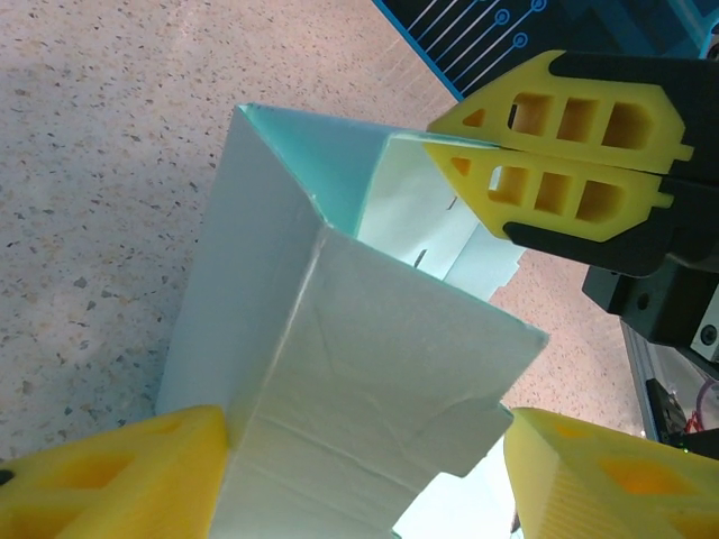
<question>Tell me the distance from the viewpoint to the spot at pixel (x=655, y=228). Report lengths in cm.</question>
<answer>10.9</answer>
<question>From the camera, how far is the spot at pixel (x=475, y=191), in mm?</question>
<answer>124</answer>
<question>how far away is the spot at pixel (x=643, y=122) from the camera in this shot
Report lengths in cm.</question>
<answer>10.6</answer>
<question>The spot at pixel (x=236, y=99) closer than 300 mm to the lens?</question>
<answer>yep</answer>
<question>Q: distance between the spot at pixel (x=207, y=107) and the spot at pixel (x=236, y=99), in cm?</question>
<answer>2.5</answer>
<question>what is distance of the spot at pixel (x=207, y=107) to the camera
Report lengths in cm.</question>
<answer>23.9</answer>
